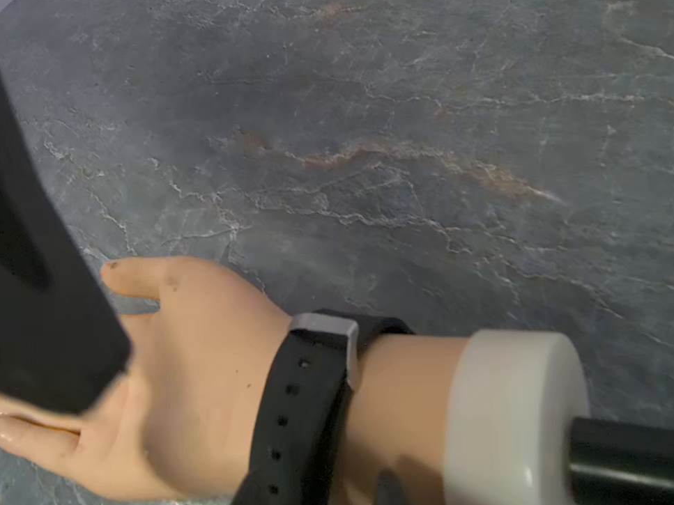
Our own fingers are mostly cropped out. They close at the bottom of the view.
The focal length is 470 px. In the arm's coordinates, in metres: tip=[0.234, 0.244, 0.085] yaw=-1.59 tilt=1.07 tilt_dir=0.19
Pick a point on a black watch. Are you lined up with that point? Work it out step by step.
Black watch: pixel (313, 373)
Spot straight below the gripper: (319, 503)
Gap right in the picture ≈ -0.002 m
Gap up in the picture ≈ 0.025 m
Picture right, in the arm's axes = (cos(yaw), sin(yaw)) = (cos(-1.59), sin(-1.59)) = (-0.019, -1.000)
Picture up, in the arm's axes = (-sin(yaw), cos(yaw)) = (1.000, -0.019)
Move = gap right · picture right + gap up · picture up = -0.002 · (-0.019, -1.000) + 0.025 · (1.000, -0.019) = (0.025, 0.002) m
Target = tip + move = (0.234, 0.244) + (0.025, 0.002) = (0.259, 0.246) m
Length of the move = √(0.025² + 0.002²) = 0.025 m
Lined up (within 0.02 m)? 0.025 ≥ 0.02, so no
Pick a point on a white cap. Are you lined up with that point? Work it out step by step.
White cap: pixel (517, 431)
Spot straight below the gripper: (319, 503)
Gap right in the picture ≈ 0.040 m
Gap up in the picture ≈ 0.009 m
Picture right, in the arm's axes = (cos(yaw), sin(yaw)) = (cos(-1.59), sin(-1.59)) = (-0.019, -1.000)
Picture up, in the arm's axes = (-sin(yaw), cos(yaw)) = (1.000, -0.019)
Move = gap right · picture right + gap up · picture up = 0.040 · (-0.019, -1.000) + 0.009 · (1.000, -0.019) = (0.008, -0.040) m
Target = tip + move = (0.234, 0.244) + (0.008, -0.040) = (0.242, 0.204) m
Length of the move = √(0.008² + (-0.040)²) = 0.041 m
Lined up (within 0.02 m)? 0.041 ≥ 0.02, so no
